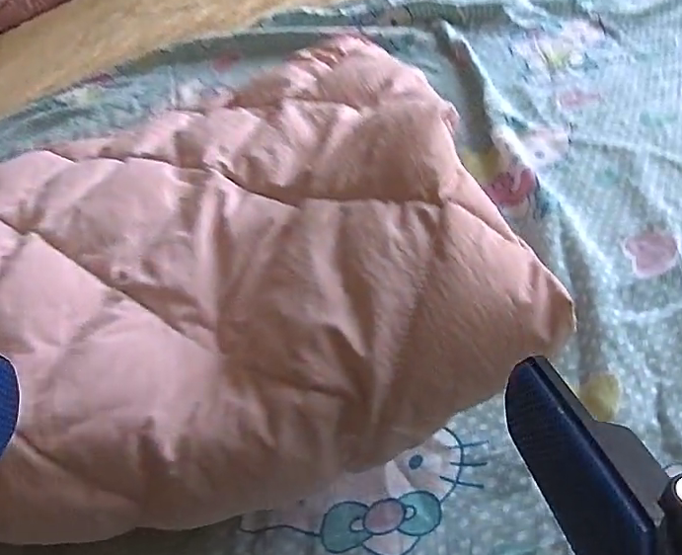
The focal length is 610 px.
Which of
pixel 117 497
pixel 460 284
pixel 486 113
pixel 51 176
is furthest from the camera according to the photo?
pixel 486 113

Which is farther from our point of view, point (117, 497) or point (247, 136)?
point (247, 136)

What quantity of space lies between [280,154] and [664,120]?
0.862 ft

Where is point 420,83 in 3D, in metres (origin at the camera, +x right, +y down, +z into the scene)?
(0.043, -0.098, 0.298)

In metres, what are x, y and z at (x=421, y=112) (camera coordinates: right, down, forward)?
(0.033, -0.064, 0.232)

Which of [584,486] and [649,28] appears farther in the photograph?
[649,28]

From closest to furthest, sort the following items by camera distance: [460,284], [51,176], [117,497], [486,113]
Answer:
[460,284] < [117,497] < [51,176] < [486,113]

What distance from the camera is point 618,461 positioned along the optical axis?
8.4cm

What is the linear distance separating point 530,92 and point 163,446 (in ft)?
1.18

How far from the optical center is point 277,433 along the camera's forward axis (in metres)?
0.19

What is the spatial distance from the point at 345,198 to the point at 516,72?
0.29 metres

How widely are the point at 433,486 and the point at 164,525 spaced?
0.373 feet

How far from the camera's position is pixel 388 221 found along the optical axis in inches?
7.98

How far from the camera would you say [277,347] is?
19.8 centimetres

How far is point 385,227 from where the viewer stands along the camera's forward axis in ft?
0.66

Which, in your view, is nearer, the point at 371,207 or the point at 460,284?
the point at 460,284

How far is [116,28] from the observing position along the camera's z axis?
0.85 m

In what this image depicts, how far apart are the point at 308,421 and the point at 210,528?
0.11 metres

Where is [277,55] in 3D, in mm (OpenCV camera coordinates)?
(-62, -227, 590)

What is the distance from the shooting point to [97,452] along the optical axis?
0.660ft

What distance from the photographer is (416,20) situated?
558mm

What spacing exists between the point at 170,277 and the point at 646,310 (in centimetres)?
22.1

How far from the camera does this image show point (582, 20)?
0.48 metres
